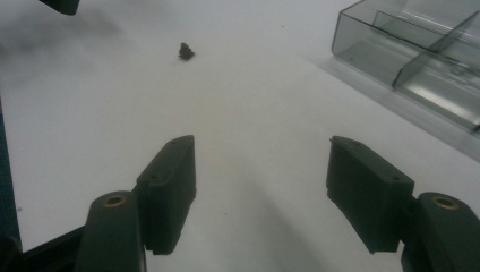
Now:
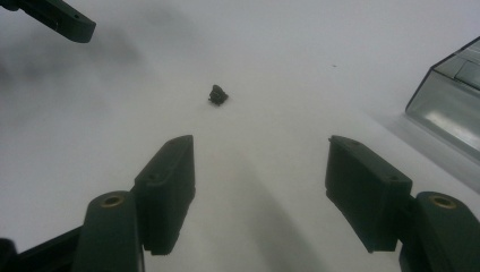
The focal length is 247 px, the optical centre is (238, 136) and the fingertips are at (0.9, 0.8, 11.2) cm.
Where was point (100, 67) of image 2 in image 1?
[84, 39]
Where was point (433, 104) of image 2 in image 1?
[356, 47]
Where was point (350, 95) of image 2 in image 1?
[292, 46]
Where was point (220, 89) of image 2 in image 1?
[187, 47]
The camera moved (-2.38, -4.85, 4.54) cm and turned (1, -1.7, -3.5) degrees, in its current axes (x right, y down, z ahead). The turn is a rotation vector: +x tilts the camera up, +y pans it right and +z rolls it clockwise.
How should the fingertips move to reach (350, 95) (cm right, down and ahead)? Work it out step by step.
In image 1: (292, 46)
Lens distortion: small
Without the rotation = (292, 46) rotated by (-1, 1.7, 3.5) degrees = (305, 54)
Shift in x = 305 - 350 = -45 px
Pixels from centre = 305 - 238 = 67 px
Depth = (focal length · move right - pixels from centre · move ahead) / shift = (247 · (-2.38) - 67 · 4.54) / (-45) = (-587.86 - 304.18) / (-45) = -892.04 / (-45) = 19.8 cm
Right of the camera = (x - centre x) · depth / focal length = (350 - 238) · 19.8 / 247 = 9.0 cm
Down from the camera = (y - centre y) · depth / focal length = (95 - 136) · 19.8 / 247 = -3.3 cm
From the fingertips = (right, down, depth) - fingertips = (9.0, -3.3, 19.8) - (0.9, 0.8, 11.2) = (8.1, -4.1, 8.6) cm
Between the fingers? no
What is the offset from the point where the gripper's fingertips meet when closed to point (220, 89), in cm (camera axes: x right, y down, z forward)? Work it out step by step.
In image 1: (187, 47)
Lens distortion: small
Without the rotation = (187, 47) rotated by (-1, 1.7, 3.5) degrees = (200, 50)
Shift in y = 50 - 89 = -39 px
Pixels from centre = 50 - 136 = -86 px
Depth = (focal length · move down - pixels from centre · move ahead) / shift = (247 · (-4.85) - (-86) · 4.54) / (-39) = (-1197.95 - (-390.44)) / (-39) = -807.51 / (-39) = 20.7 cm
Right of the camera = (x - centre x) · depth / focal length = (220 - 238) · 20.7 / 247 = -1.5 cm
Down from the camera = (y - centre y) · depth / focal length = (89 - 136) · 20.7 / 247 = -3.9 cm
From the fingertips = (right, down, depth) - fingertips = (-1.5, -3.9, 20.7) - (0.9, 0.8, 11.2) = (-2.4, -4.7, 9.5) cm
Between the fingers? no
